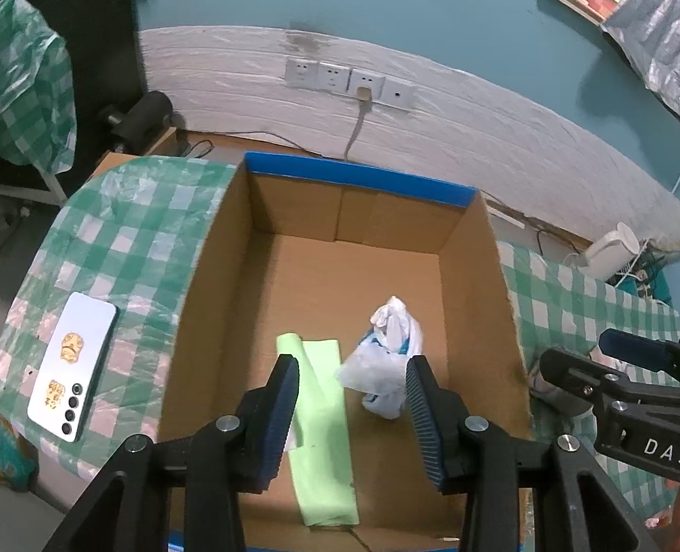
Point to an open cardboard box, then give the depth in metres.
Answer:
(503,294), 0.219 metres

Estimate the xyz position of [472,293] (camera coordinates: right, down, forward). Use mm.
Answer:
(119, 15, 269)

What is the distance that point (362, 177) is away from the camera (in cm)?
28.0

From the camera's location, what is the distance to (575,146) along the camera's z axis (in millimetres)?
667

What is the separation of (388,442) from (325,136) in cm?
84.0

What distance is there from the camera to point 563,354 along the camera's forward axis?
0.407 ft

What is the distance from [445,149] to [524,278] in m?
0.591

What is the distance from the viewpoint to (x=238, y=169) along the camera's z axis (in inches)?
10.09

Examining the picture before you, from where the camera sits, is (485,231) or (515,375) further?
(485,231)

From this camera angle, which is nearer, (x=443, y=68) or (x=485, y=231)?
(x=485, y=231)

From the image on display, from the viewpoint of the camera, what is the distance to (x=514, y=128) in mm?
698

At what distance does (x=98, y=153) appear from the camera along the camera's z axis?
69.2 centimetres

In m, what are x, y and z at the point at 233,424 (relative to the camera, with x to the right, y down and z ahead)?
(-0.028, 0.039, 0.074)

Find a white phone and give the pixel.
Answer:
[74, 366]

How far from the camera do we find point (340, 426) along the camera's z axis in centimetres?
25.5

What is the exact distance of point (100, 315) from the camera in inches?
10.70

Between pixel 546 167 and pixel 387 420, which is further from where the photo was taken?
pixel 546 167

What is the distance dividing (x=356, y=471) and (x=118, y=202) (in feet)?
1.370

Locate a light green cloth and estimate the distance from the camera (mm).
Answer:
[324,429], 252 mm

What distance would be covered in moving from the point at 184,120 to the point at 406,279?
958mm
